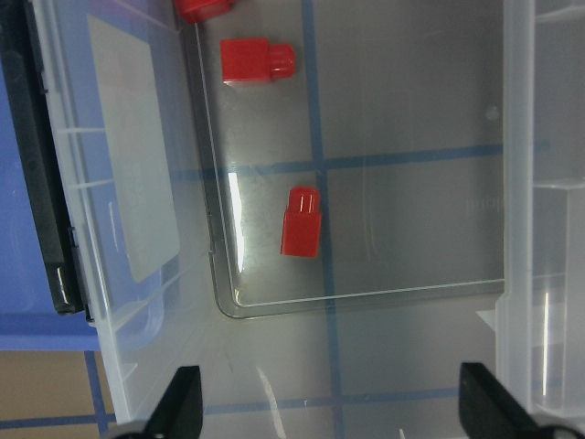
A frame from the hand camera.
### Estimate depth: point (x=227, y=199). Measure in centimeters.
38.5 cm

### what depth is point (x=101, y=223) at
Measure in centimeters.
22.6 cm

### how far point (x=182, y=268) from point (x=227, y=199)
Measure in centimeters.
8.0 cm

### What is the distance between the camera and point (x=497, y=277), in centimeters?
40.0 cm

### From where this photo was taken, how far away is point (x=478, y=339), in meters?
0.412 m

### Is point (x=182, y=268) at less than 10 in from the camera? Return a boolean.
false

